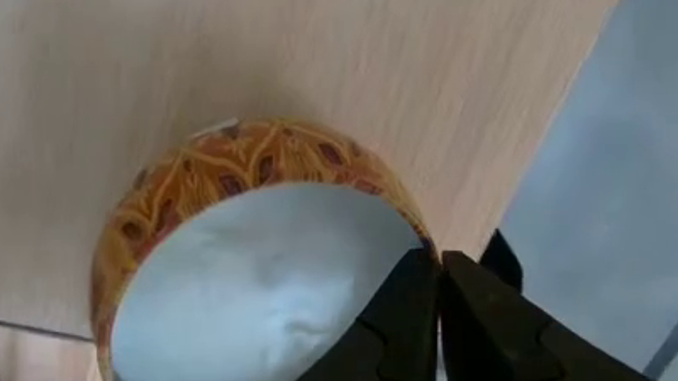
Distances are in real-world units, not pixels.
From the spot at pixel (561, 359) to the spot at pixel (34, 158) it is 10.5 cm.
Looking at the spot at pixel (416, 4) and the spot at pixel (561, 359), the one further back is the spot at pixel (416, 4).
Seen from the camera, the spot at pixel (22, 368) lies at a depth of 32.3 cm.
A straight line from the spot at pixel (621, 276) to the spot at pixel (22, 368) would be 77.1 cm long.
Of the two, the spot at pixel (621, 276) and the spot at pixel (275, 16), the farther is the spot at pixel (621, 276).
